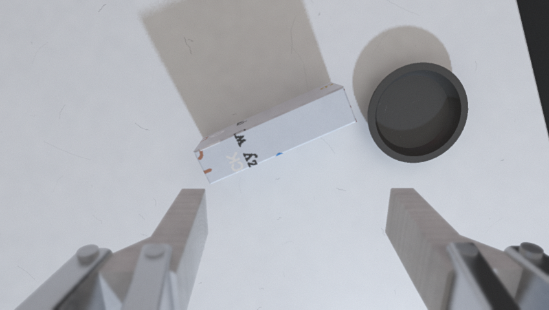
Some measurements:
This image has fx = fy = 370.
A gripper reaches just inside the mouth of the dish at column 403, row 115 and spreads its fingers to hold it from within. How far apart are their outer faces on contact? 4.8 cm
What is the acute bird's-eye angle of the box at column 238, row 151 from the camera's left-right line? 23°
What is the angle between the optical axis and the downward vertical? 15°
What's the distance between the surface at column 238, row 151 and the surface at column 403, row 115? 10.0 cm
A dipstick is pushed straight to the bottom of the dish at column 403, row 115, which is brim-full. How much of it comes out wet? 0.8 cm
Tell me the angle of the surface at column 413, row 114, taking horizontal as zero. 0°
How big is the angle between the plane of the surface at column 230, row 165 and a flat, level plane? 0°
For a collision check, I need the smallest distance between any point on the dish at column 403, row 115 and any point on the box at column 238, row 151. 1.3 cm
